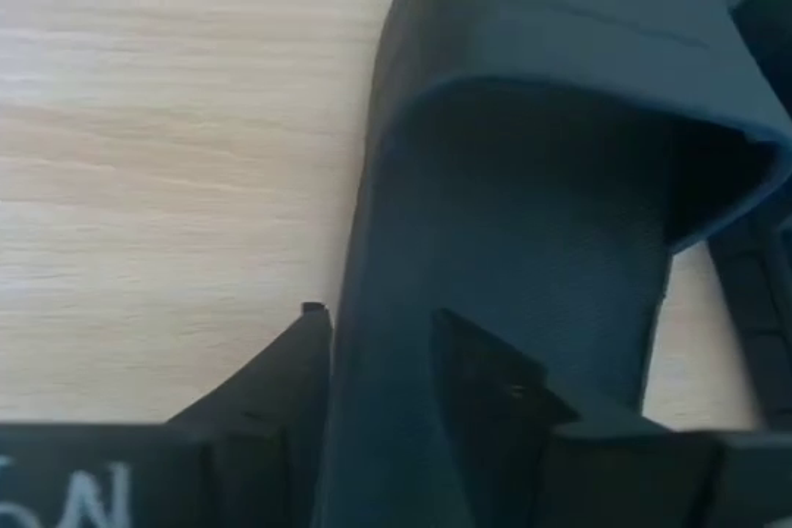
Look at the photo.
<question>Does the TCP fall short of the black slide at pixel (x=756, y=250) after 2 inches along its heading? Write 1 for yes and 0 for no.</question>
<answer>0</answer>
<question>In image terms, is the black slide at pixel (x=756, y=250) left of the end effector? Write 1 for yes and 0 for no.</question>
<answer>0</answer>
